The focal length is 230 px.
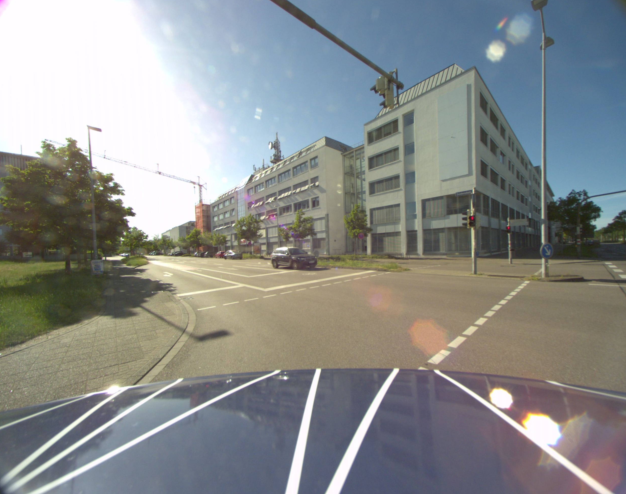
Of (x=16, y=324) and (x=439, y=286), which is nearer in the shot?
(x=16, y=324)

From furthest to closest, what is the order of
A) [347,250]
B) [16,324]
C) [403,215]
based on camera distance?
[347,250] > [403,215] > [16,324]

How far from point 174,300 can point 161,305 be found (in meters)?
0.99

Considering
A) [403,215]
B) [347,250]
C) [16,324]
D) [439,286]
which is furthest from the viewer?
[347,250]

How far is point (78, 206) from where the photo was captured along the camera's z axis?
15.5 meters

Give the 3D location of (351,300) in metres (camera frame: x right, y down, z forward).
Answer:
(1.25, 1.74, 7.40)

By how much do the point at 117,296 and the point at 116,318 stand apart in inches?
138

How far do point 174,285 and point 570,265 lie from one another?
81.8 ft

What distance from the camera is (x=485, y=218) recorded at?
2501 cm

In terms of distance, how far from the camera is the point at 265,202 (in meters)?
54.2

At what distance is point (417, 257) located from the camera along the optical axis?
26406mm

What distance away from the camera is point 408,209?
95.3ft

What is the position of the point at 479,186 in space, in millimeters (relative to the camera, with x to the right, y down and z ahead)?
(16769, -6096, 22894)

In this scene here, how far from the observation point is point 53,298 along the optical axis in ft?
24.6

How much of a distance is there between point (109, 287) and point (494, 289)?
56.4 feet

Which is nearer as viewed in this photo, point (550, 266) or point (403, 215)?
point (550, 266)

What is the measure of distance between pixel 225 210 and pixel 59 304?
71.1 metres

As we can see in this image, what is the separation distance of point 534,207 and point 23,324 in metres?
77.7

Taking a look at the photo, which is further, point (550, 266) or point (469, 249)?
point (469, 249)

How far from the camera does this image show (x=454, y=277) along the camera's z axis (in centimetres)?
1100

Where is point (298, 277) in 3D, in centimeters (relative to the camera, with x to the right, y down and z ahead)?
(-85, 184, 1357)

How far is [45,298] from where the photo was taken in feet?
23.8

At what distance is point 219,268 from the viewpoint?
71.4 ft
